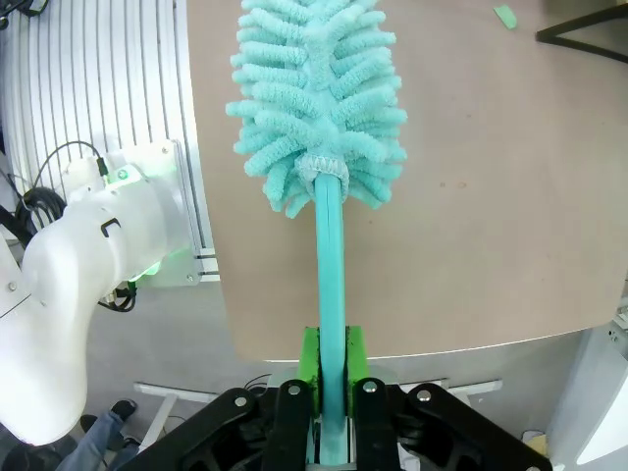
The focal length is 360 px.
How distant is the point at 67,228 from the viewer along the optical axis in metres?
0.331

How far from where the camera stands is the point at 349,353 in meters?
0.122

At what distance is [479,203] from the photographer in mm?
371

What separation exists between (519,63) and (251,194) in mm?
341

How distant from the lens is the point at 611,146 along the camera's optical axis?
1.086 ft

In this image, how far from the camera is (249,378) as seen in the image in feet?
5.001

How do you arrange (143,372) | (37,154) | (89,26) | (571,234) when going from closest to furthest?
(571,234)
(89,26)
(37,154)
(143,372)

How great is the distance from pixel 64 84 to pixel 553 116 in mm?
741

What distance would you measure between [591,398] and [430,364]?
922 mm

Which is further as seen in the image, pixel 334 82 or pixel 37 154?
pixel 37 154

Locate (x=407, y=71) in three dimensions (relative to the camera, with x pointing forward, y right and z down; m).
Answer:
(0.328, 0.098, -0.179)

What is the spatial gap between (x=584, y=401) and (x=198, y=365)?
6.416 ft

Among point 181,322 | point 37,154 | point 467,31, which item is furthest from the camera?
point 181,322

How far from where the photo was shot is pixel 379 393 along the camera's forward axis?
0.099 m

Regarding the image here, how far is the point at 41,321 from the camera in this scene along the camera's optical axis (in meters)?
0.245

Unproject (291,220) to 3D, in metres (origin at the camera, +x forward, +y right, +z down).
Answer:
(0.390, -0.023, -0.026)

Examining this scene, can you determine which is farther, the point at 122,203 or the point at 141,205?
the point at 141,205

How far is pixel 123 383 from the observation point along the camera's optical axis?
5.346 ft

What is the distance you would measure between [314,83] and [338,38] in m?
0.022

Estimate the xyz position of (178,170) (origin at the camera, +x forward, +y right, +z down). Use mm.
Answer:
(501, -204, -111)

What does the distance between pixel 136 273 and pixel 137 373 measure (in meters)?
1.453

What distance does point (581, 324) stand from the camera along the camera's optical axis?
419mm

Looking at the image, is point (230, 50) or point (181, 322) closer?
point (230, 50)
